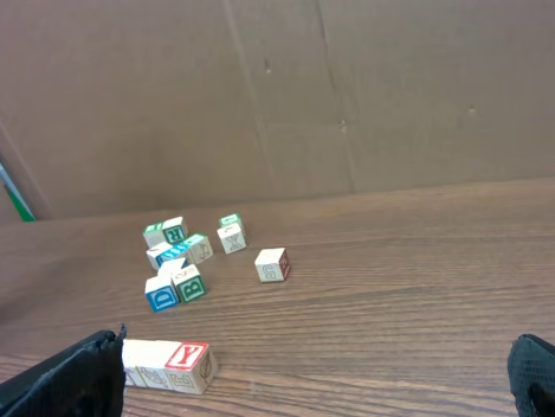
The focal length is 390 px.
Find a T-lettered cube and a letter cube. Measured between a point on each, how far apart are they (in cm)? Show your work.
T-lettered cube: at (272, 261), depth ≈ 45.4 cm
Letter cube: at (159, 288), depth ≈ 45.2 cm
Gap in the image plane ≈ 13.8 cm
Depth gap = 45.4 − 45.2 = 0.2 cm
Total distance = √(gap in the image plane² + depth gap²) = √(13.8² + 0.2²) = 13.8 cm
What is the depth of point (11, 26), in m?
0.72
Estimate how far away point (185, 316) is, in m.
0.44
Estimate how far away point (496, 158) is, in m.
0.56
